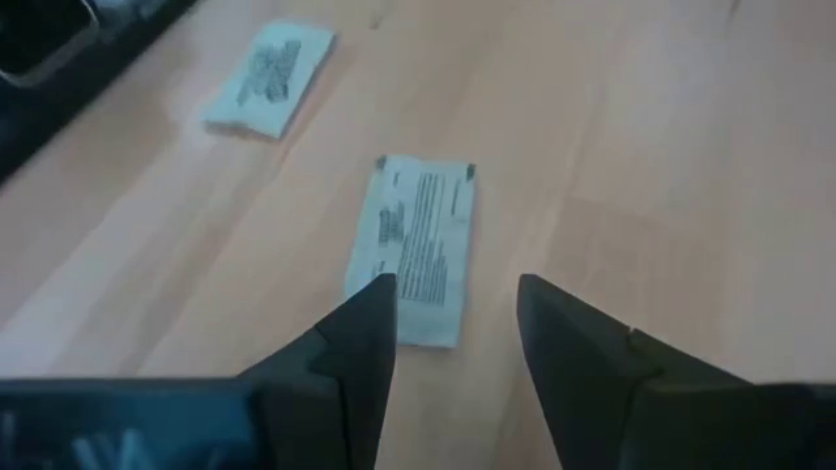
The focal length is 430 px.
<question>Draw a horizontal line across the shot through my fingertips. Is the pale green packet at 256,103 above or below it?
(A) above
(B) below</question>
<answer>(A) above</answer>
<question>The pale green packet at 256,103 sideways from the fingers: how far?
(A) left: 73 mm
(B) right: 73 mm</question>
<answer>(A) left: 73 mm</answer>
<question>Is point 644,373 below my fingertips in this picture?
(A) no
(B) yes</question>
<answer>(B) yes</answer>
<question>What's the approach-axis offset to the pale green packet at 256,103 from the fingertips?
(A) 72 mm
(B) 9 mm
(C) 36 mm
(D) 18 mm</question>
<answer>(A) 72 mm</answer>
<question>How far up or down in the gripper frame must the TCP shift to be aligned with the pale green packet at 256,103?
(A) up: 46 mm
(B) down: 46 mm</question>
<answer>(A) up: 46 mm</answer>
